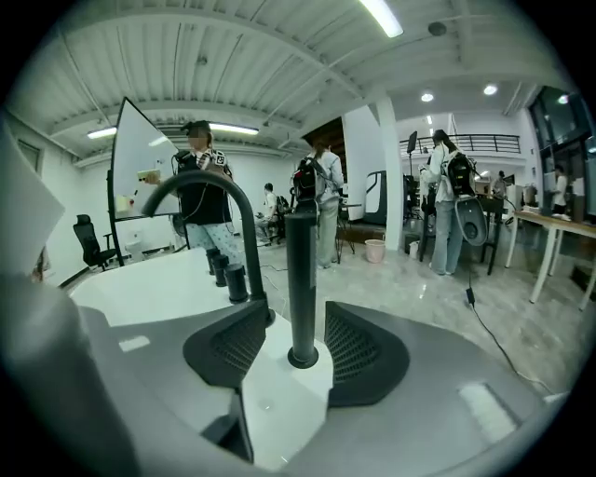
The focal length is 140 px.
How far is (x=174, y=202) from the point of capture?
134.6 centimetres

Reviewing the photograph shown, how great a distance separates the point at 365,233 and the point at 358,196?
0.812 m

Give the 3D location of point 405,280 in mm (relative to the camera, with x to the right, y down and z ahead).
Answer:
(1086, 467, 1146)

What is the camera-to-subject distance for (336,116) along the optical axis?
2.358m

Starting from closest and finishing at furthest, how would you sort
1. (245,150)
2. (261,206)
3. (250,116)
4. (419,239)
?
(419,239) → (250,116) → (245,150) → (261,206)

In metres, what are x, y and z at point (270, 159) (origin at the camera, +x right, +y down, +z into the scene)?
(-0.795, -2.340, 4.113)

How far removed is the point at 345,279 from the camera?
1.356 metres

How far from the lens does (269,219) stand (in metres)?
2.705

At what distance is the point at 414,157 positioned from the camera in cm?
500.3

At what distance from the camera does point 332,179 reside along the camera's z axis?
4.213 feet

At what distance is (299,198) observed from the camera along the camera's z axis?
1.434m

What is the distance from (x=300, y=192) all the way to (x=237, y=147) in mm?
3044

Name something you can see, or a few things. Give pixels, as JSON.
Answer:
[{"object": "wand", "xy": [302, 269]}]

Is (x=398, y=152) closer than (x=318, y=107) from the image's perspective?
Yes

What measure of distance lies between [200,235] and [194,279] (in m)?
0.665

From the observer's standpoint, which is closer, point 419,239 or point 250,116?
point 419,239

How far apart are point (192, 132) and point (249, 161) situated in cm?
331.0

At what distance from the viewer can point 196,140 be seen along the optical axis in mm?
800
